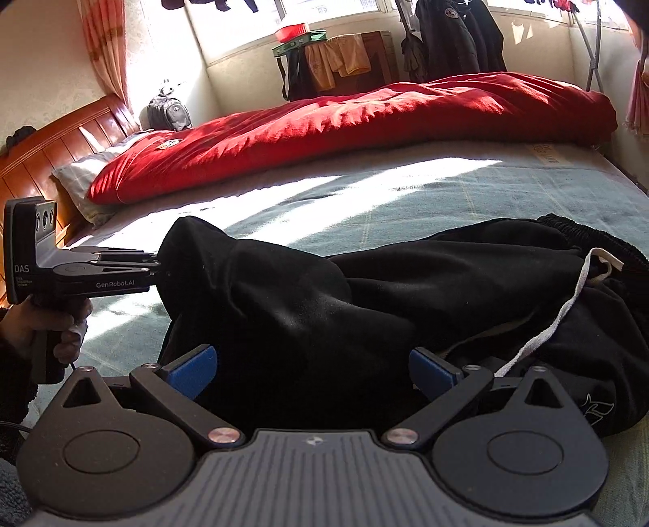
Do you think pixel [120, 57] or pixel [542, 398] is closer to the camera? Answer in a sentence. Pixel [542, 398] is closer.
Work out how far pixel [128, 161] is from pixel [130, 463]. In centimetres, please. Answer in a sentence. My estimate is 129cm.
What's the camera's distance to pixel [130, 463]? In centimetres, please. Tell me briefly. Estimated at 4cm.
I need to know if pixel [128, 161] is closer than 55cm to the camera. no
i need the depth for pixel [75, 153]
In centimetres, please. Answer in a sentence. I'd estimate 102cm.
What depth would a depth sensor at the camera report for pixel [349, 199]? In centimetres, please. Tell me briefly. About 50cm.
